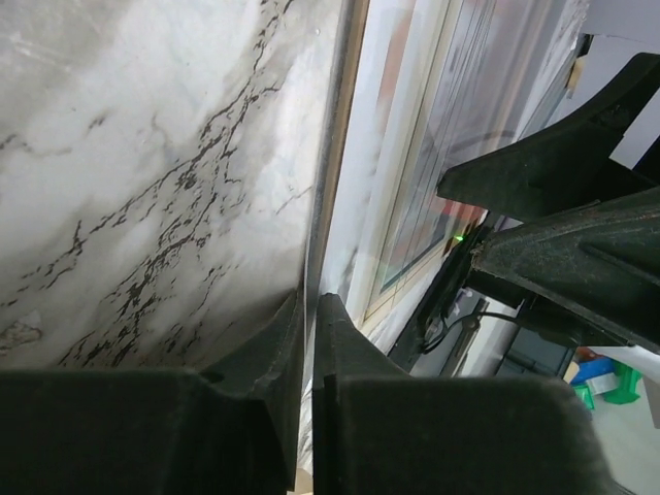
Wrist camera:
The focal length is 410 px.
Need the farther of the surface at 230,440 and the surface at 230,364 from the camera.
The surface at 230,364
camera to the surface at 640,452 distance pls
I need it in cm.
209.1 centimetres
Which one is closer to the lens, the surface at 371,267 or the surface at 318,92, in this image?
The surface at 318,92
Tell me how far into the scene the surface at 269,168 sits, measured from the camera. I need it in cm.
10.6 centimetres
How far do you reckon the surface at 371,262 is from the surface at 371,267 (cm)?
0.4 centimetres
